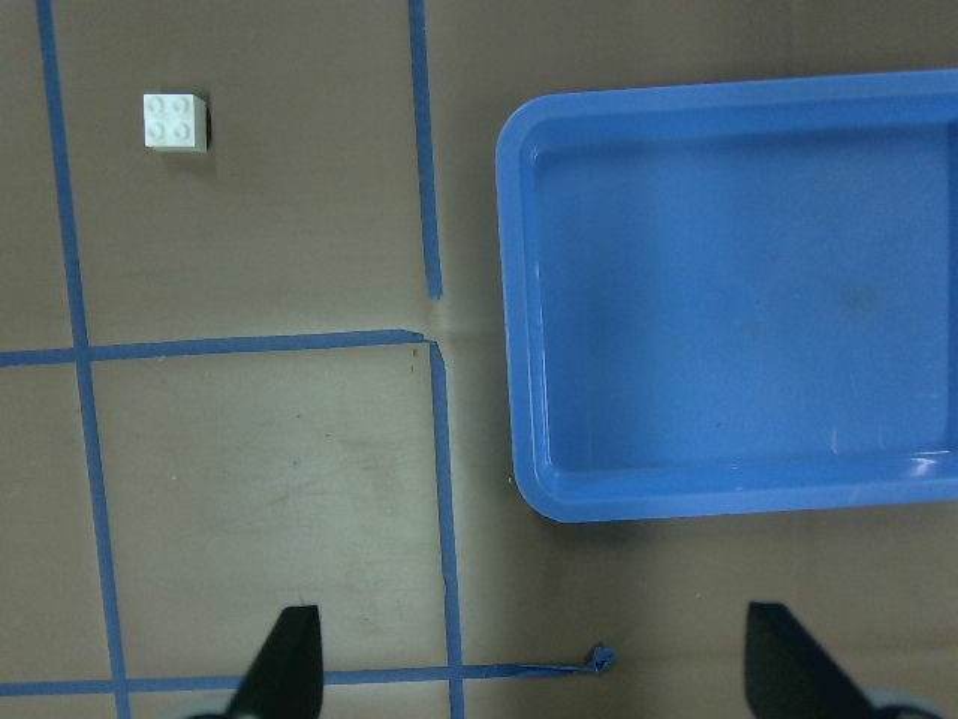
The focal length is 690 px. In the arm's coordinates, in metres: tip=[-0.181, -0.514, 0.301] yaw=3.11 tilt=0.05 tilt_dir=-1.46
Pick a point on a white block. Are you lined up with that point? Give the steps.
White block: pixel (174, 119)
Where the gripper would land: (509, 425)
Error right in the image ≈ -0.203 m
Error up in the image ≈ 0.192 m
Image right, in the arm's axes = (cos(yaw), sin(yaw)) = (cos(3.11), sin(3.11)) = (-1.000, 0.032)
Image up, in the arm's axes = (-sin(yaw), cos(yaw)) = (-0.032, -1.000)
Move = error right × image right + error up × image up = -0.203 × (-1.000, 0.032) + 0.192 × (-0.032, -1.000) = (0.197, -0.198) m
New position = tip + move = (-0.181, -0.514) + (0.197, -0.198) = (0.016, -0.712) m
Length of the move = √(0.197² + (-0.198)²) = 0.279 m
Lined up (within 0.02 m)? 0.279 ≥ 0.02, so no
